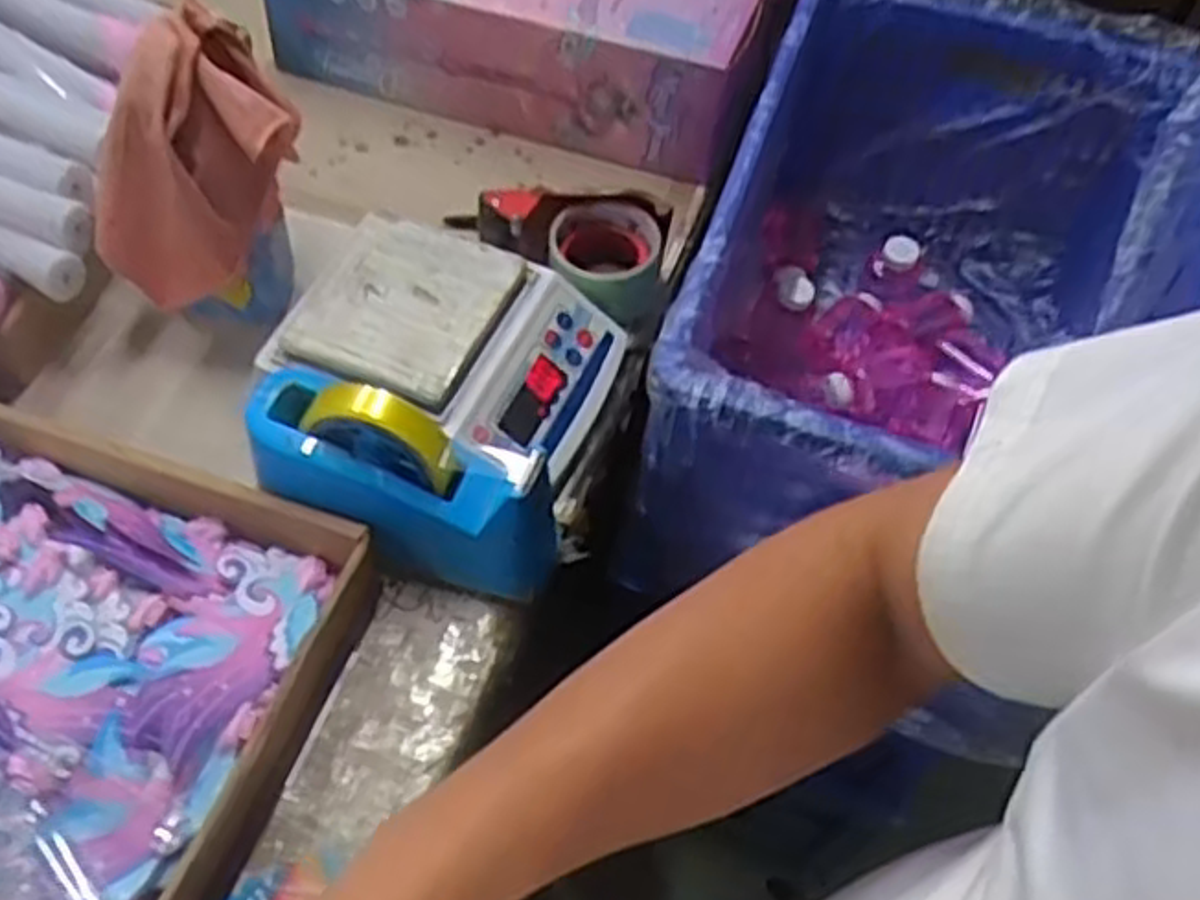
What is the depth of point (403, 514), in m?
0.64
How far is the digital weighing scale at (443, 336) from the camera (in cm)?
76.0
